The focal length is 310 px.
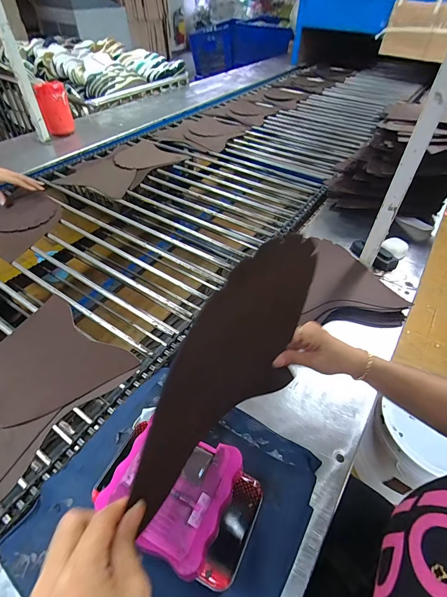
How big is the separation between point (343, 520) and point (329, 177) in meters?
0.926

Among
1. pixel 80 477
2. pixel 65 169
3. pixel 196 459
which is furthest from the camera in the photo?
pixel 65 169

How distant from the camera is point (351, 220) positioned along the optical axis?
2.800 ft

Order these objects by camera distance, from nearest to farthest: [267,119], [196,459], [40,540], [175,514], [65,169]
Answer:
1. [175,514]
2. [196,459]
3. [40,540]
4. [65,169]
5. [267,119]

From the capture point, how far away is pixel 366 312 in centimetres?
59.6

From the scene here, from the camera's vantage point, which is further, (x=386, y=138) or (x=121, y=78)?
(x=121, y=78)

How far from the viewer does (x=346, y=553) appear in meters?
0.402

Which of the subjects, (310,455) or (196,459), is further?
(310,455)

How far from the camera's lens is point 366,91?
6.043 feet

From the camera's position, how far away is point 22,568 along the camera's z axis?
1.114ft

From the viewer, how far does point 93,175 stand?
102.7cm

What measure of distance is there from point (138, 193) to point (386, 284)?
2.469ft

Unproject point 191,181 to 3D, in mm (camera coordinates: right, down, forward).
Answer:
(-105, -390, 1036)

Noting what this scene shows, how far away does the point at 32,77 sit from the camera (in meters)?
1.666

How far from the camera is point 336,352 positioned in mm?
395

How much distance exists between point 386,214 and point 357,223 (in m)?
0.243

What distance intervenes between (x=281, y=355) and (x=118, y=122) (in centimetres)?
152.5

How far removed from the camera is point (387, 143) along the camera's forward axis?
2.345ft

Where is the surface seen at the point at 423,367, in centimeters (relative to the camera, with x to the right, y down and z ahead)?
(89.3, 30.7, 138.5)

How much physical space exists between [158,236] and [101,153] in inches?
22.96

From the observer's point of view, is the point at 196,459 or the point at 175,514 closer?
the point at 175,514

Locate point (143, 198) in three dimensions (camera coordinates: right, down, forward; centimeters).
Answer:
(-24.6, -30.8, 95.4)

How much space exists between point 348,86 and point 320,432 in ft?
6.770
